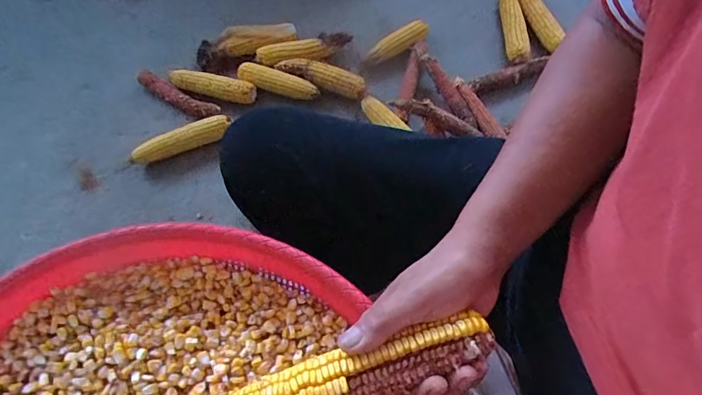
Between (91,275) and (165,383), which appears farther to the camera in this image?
(91,275)

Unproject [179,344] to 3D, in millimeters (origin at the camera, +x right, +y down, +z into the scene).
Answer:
(-146, 125, 372)

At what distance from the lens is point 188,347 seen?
373 millimetres

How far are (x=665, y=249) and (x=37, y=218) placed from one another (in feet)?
3.371

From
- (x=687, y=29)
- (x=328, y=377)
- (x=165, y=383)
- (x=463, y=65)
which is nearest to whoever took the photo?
(x=687, y=29)

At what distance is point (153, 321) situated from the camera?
39.0 centimetres

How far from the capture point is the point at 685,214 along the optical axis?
0.690 ft

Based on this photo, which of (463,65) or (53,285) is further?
(463,65)

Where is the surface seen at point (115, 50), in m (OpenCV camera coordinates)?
(-0.595, -0.371, 1.109)

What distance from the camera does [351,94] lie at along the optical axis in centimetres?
95.8

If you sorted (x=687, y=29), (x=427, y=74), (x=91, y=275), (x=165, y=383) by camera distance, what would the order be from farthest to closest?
1. (x=427, y=74)
2. (x=91, y=275)
3. (x=165, y=383)
4. (x=687, y=29)

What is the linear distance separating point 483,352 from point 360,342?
84 mm

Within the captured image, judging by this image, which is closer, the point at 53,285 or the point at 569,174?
the point at 569,174

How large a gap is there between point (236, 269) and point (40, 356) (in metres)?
0.176

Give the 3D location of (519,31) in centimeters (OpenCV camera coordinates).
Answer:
(37.9, -37.5, 98.9)

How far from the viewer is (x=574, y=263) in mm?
325

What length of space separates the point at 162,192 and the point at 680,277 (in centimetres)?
87.6

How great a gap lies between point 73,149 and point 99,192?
114 mm

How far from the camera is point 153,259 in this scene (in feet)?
1.335

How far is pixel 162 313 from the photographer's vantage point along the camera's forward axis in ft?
1.283

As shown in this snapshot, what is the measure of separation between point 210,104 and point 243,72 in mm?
98

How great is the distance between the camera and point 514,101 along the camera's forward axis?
93.7cm

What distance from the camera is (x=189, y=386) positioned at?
0.364 metres
